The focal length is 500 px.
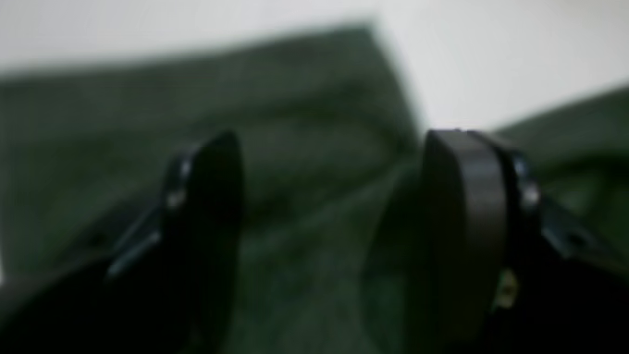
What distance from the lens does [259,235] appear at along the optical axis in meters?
0.12

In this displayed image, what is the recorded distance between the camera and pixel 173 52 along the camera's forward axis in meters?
0.13

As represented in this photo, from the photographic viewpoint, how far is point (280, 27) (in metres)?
0.13

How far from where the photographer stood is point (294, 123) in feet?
0.39

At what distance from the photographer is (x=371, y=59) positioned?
0.427 ft

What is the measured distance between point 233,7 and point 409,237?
75mm

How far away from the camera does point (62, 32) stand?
0.13 metres

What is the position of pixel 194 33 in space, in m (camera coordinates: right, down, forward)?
(-0.030, -0.036, 0.131)

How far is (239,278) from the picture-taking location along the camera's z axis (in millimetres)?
112

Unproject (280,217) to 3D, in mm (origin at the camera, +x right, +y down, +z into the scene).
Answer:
(-8, 9, 116)

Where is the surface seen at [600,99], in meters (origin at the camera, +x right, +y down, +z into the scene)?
(0.076, -0.021, 0.130)

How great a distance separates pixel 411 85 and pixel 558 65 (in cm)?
4.2

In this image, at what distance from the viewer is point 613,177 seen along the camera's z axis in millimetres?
119

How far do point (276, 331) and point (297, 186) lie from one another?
3.3cm

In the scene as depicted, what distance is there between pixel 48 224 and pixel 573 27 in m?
0.14

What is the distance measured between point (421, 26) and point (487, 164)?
62mm

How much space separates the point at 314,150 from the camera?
0.389 ft
